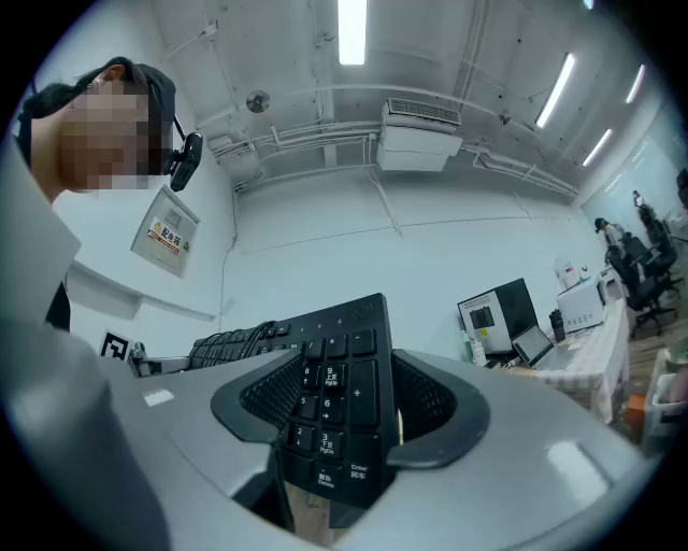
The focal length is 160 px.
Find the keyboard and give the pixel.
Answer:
(333, 386)

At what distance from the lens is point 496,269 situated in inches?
15.92
